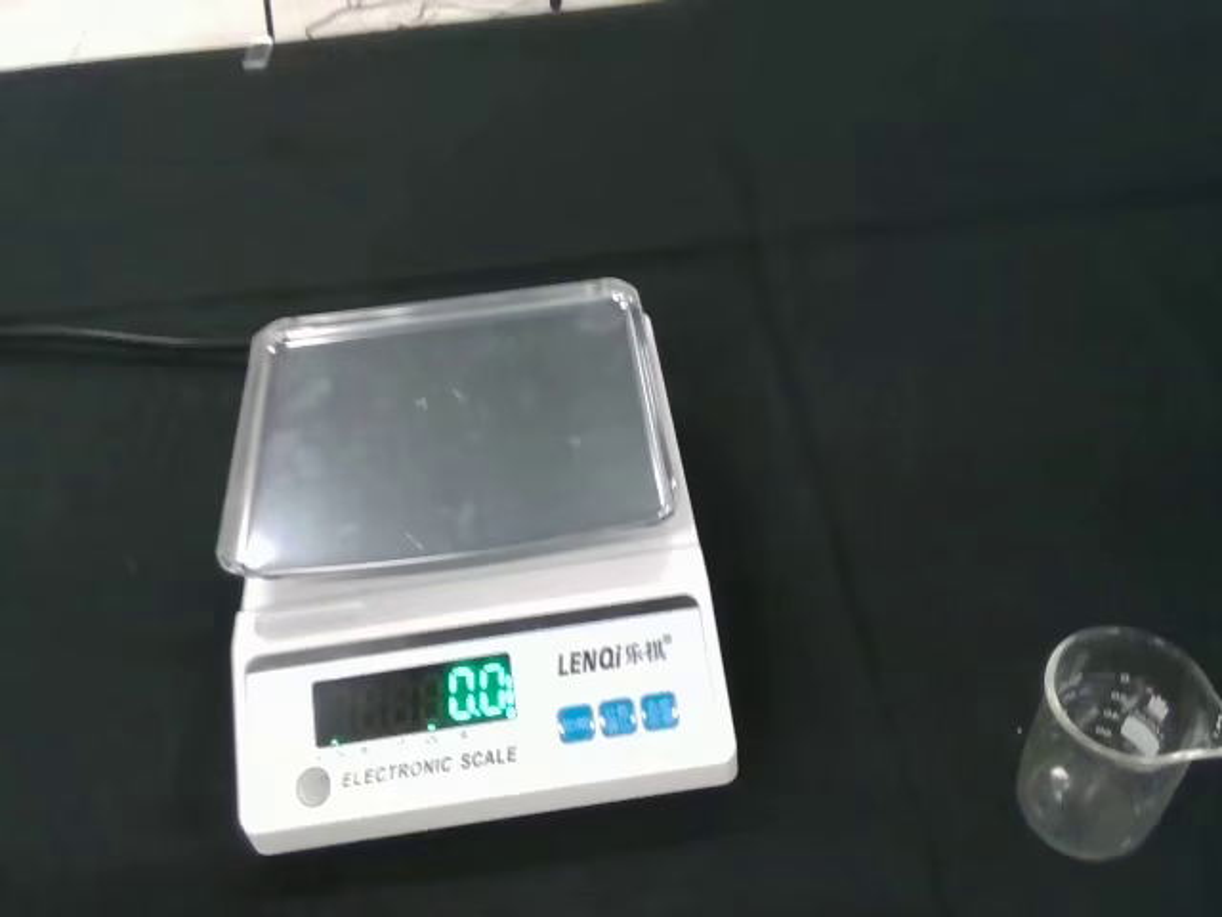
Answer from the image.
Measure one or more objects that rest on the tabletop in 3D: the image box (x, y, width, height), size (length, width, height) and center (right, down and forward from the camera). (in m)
- white electronic scale: [218, 281, 519, 573]; [0.242, 0.187, 0.069]; [-0.060, 0.035, 0.508] m

